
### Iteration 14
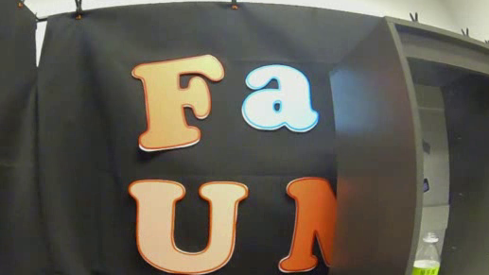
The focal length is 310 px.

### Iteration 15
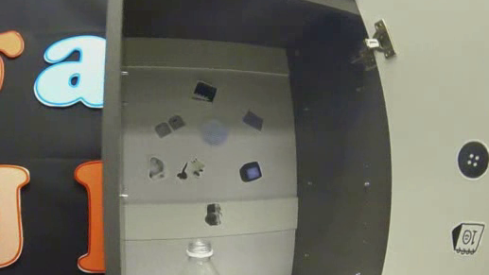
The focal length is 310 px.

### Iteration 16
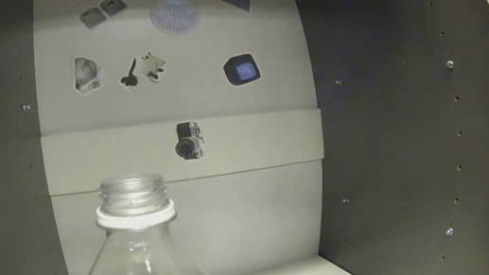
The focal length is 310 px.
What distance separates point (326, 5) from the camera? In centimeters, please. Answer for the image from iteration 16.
34
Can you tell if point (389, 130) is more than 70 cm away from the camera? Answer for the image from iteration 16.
No.
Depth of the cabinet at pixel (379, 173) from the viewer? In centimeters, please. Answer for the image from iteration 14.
53
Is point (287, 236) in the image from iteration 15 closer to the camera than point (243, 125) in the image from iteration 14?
Yes.
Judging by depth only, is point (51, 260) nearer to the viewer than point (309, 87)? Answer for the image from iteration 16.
Yes.
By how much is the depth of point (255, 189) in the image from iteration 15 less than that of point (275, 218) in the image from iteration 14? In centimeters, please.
23
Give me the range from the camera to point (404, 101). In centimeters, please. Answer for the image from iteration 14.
44
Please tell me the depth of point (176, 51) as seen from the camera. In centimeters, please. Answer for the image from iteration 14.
94
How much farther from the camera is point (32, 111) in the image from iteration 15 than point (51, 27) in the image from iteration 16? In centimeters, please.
33
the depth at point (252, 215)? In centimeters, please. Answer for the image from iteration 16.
35
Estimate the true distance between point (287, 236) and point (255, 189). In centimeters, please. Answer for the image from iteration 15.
13
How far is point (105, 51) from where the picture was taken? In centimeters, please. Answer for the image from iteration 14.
91
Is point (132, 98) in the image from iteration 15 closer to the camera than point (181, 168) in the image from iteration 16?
No.
